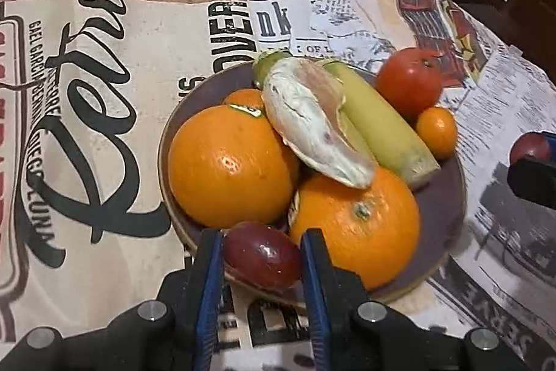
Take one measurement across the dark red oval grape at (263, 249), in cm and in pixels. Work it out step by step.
Real size ≈ 2.0 cm
Edge pixels: (253, 285), (271, 227)
Size in the image = √((271 − 253)² + (285 − 227)²) = 61 px
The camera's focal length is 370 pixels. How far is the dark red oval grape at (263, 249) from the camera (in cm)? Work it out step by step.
Distance from the camera = focal length × real size / size in the image = 370 × 2.0 / 61 = 12.1 cm
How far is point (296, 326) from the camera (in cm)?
17.0
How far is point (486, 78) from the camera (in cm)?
33.0
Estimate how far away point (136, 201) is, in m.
0.21
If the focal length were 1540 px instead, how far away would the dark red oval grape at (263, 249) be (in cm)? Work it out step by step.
Distance from the camera = focal length × real size / size in the image = 1540 × 2.0 / 61 = 50.5 cm
